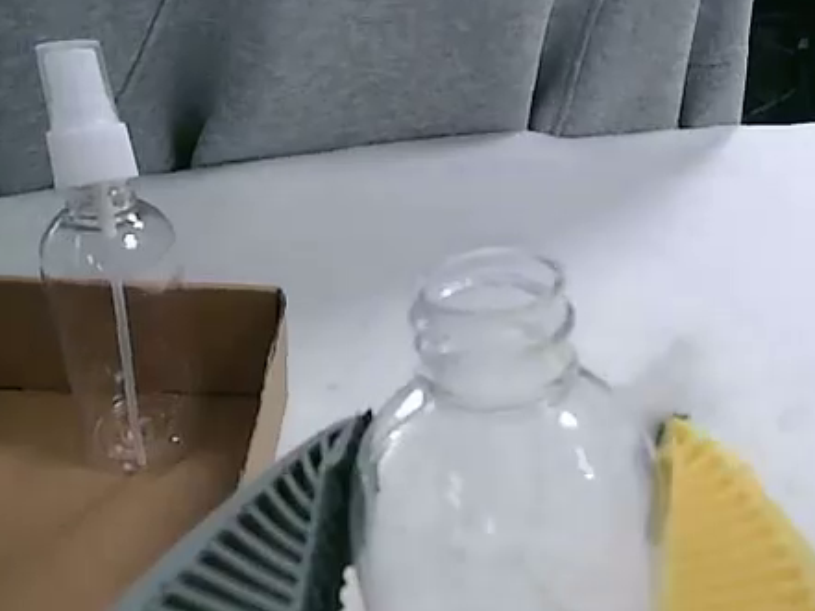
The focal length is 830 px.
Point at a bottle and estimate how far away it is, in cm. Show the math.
Position in the image: (106, 253)
Opposite edges: (70, 40), (145, 468)
Apparent span = sqrt((145 - 70)**2 + (468 - 40)**2) = 435 px
Physical span ~ 14.4 cm
Distance from the camera = focal length * physical span / apparent span = 830 * 14.4 / 435 = 27.5 cm
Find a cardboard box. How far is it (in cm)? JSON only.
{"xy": [28, 543], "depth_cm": 26.3}
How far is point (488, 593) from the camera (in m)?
0.10
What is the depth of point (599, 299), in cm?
41.6
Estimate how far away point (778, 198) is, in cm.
53.5
